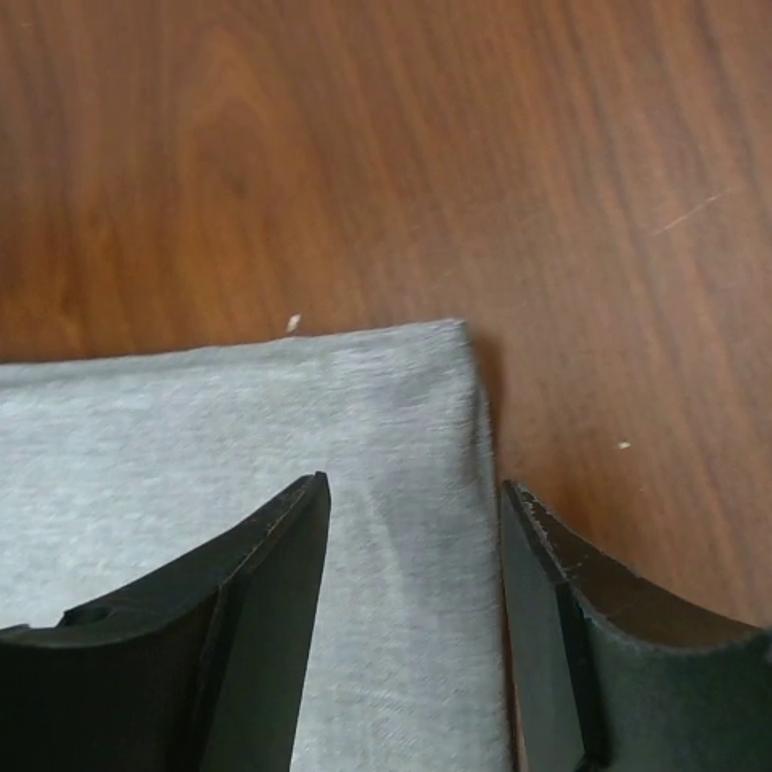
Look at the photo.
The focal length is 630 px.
<question>Side offset from my fingertips to the cloth @ (74, 475)?</question>
<answer>left 12.1 centimeters</answer>
<question>How far forward is the cloth @ (74, 475), measured from the fingertips along where the gripper points?</question>
<answer>4.2 centimeters</answer>
